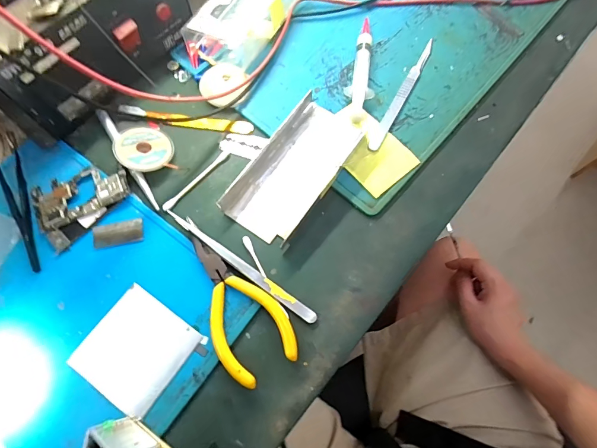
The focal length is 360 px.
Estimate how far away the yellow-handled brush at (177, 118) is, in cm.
31.4
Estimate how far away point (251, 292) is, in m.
0.249
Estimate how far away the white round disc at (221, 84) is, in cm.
31.6
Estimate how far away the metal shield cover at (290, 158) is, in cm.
28.9
